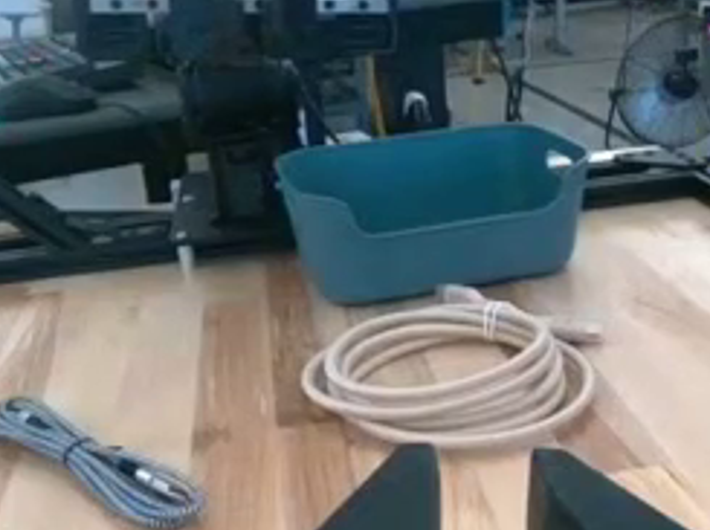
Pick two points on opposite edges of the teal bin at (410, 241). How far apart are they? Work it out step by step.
Real span ≈ 18.8 cm
Edges: (294, 231), (581, 193)
Span in pixels = √((581 - 294)² + (231 - 193)²) = 290 px
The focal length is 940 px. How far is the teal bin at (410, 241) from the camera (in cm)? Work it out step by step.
Distance = focal length × real span / span in pixels = 940 × 18.8 / 290 = 60.9 cm
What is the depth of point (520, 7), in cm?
124.8
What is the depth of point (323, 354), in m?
0.538
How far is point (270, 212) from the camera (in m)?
0.741
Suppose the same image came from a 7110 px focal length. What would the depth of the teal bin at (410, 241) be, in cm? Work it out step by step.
Distance = focal length × real span / span in pixels = 7110 × 18.8 / 290 = 460.9 cm
